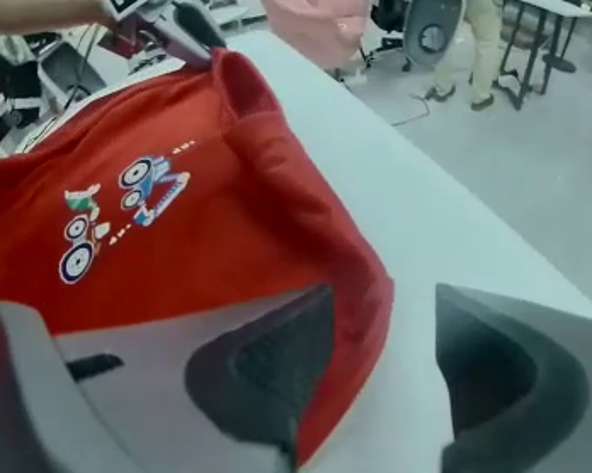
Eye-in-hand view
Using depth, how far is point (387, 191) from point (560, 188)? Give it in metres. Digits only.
1.42
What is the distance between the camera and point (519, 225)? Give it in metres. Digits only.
0.86
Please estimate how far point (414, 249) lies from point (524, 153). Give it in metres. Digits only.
1.50
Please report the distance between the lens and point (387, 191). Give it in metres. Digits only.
0.19
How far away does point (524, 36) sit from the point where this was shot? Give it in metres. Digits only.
1.46
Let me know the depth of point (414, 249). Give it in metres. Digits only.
0.16
